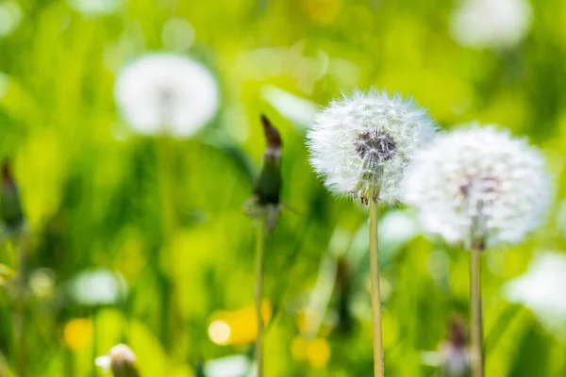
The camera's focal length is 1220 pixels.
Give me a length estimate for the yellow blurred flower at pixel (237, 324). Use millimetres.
31 mm
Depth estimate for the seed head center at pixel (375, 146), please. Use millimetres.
366 mm
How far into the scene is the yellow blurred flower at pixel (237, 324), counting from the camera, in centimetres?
55.0 cm
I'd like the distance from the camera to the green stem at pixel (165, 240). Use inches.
25.2 in
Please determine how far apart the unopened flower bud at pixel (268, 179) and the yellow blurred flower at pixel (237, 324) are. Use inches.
5.7 in
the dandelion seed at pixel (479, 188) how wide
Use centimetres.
4.2 cm
